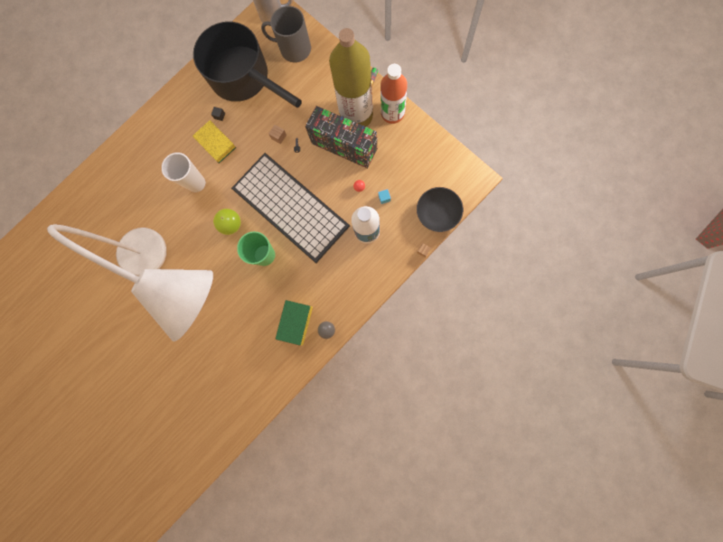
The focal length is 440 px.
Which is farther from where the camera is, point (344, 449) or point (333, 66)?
point (344, 449)

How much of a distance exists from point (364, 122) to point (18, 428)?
1155 millimetres

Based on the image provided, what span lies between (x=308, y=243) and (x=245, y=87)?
44.1 centimetres

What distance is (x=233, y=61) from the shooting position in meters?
1.206

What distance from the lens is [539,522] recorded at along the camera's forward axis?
1761 mm

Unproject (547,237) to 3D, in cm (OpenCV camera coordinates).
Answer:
(81.7, -14.9, 193.4)

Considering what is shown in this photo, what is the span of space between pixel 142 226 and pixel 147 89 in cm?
134.2

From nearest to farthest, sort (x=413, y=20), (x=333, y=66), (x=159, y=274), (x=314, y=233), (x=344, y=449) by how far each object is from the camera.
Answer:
(x=159, y=274) → (x=333, y=66) → (x=314, y=233) → (x=344, y=449) → (x=413, y=20)

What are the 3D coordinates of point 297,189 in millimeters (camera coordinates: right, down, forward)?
(-163, -210, 1127)

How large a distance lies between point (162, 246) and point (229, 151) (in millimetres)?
300

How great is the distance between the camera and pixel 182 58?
216.3 cm

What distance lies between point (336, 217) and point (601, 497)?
1.601 meters

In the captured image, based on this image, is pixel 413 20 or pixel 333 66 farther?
pixel 413 20

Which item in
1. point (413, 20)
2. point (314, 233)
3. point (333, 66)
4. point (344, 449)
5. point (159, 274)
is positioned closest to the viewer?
point (159, 274)

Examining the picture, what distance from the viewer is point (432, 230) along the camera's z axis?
1.076m

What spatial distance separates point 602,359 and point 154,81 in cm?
242.0

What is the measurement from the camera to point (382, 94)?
1.045 m

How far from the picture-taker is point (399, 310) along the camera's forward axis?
6.297 feet

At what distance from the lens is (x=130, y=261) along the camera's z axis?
1120 mm

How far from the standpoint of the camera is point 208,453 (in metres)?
1.055

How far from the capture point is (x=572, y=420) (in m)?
1.813

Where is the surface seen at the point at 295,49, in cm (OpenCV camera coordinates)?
(-17.3, -57.8, 114.6)
